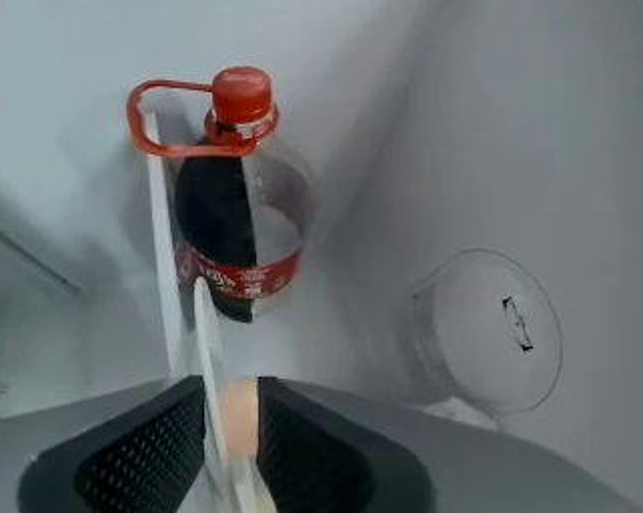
When you look at this picture and think about how far things are from the camera, which would you say is nearer, the spot at pixel (427,249) or the spot at pixel (191,111)? Answer in a sentence.
=> The spot at pixel (191,111) is in front.
Between the spot at pixel (231,125) and the spot at pixel (103,335), which is nearer the lens? Answer in a sentence.
=> That would be the spot at pixel (231,125).
Where along the depth axis is the spot at pixel (473,373), counting from the camera? Measure in cm. Answer in a sentence.
=> Its depth is about 24.1 cm.
The spot at pixel (47,245) closer than 20 cm to the lens? (Y/N)
=> N
